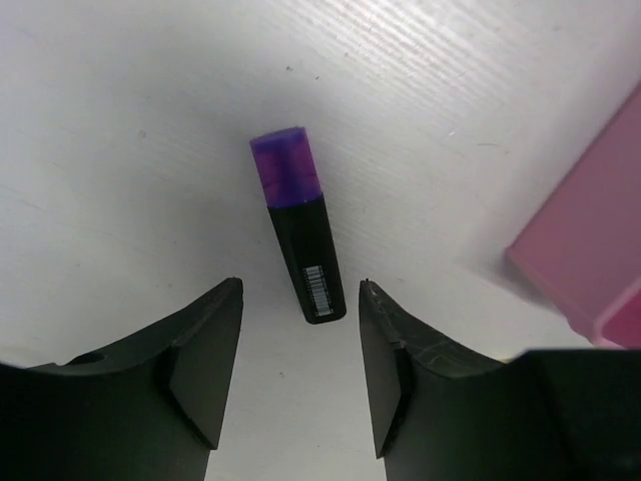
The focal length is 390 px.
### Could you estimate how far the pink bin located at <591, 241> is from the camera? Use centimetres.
16.4cm

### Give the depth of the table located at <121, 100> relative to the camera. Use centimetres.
17.8cm

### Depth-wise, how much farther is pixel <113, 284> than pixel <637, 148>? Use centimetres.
5.4cm

